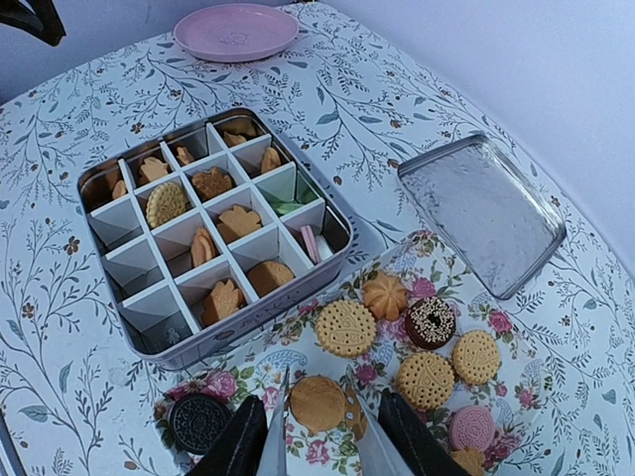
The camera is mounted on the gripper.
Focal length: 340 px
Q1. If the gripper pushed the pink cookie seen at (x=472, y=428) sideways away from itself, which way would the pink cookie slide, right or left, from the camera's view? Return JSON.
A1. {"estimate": "right"}

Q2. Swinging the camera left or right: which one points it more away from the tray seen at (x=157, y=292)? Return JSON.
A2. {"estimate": "right"}

